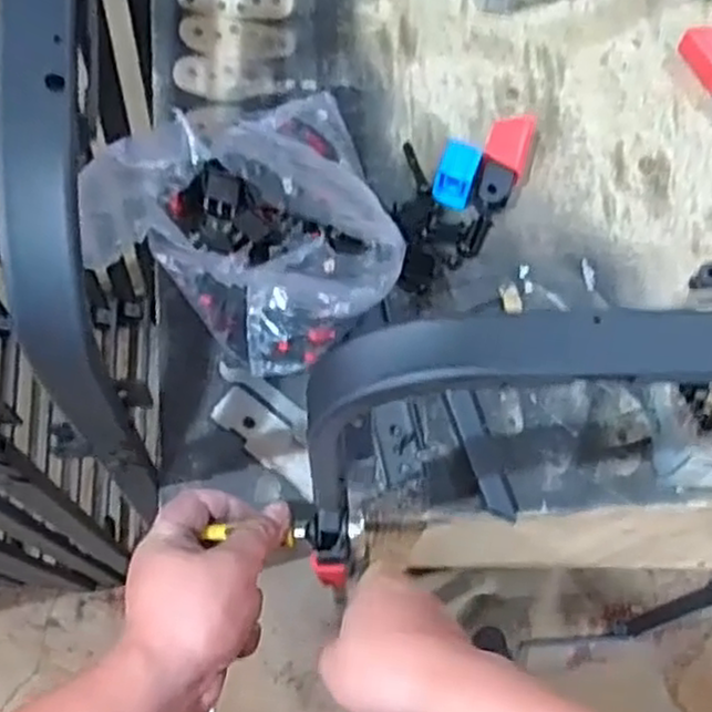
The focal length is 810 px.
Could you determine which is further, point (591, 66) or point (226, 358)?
point (591, 66)

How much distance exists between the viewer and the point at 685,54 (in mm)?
796

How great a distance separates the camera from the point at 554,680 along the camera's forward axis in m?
1.28

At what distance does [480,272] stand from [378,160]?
0.424 ft

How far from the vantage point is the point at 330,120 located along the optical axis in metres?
0.72

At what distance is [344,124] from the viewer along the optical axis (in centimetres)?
74.4

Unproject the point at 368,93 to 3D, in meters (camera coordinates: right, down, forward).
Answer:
(0.017, -0.214, 0.767)

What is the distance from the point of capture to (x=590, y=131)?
76.7 cm

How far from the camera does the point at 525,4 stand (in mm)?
799

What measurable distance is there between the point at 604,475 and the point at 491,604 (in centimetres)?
65.8

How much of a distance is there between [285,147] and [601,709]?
41.93 inches

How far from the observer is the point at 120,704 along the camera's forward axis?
1.218ft

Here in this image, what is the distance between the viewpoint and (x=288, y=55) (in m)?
0.78

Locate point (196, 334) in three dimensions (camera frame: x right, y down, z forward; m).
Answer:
(-0.123, -0.008, 0.680)

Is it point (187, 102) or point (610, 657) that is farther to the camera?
point (610, 657)

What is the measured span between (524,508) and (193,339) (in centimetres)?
29.9

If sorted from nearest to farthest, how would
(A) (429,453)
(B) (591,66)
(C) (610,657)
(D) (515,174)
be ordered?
(A) (429,453)
(D) (515,174)
(B) (591,66)
(C) (610,657)

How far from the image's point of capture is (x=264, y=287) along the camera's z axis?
647 mm

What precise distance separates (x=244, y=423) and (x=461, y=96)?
354mm

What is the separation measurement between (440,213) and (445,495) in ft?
0.80

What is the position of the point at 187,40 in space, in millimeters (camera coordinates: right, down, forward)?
(-135, -252, 776)

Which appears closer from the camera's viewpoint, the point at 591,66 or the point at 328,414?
the point at 328,414

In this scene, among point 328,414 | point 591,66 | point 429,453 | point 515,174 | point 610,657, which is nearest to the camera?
point 328,414
